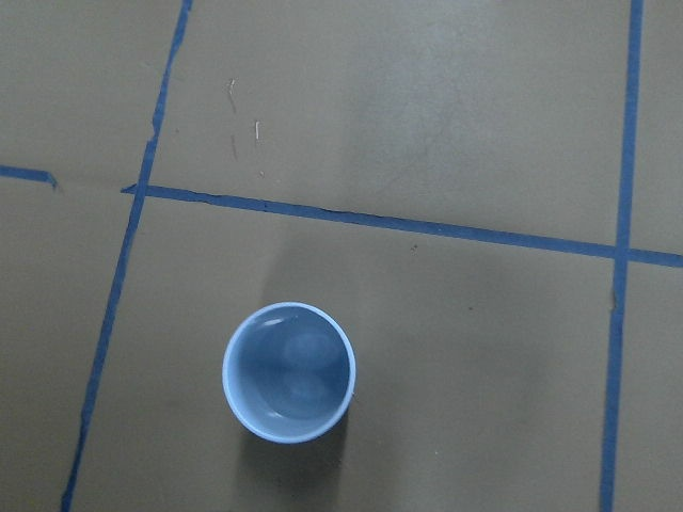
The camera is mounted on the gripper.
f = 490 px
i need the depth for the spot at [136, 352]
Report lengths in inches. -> Around 15.7 inches.
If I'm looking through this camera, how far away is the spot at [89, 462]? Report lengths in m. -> Estimated at 0.383 metres.
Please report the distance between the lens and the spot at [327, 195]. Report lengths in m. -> Approximately 0.412 metres.
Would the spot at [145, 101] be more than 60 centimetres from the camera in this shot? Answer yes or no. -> No
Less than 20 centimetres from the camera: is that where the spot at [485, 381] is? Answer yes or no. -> No
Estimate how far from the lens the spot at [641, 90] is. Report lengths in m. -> About 0.407 metres.
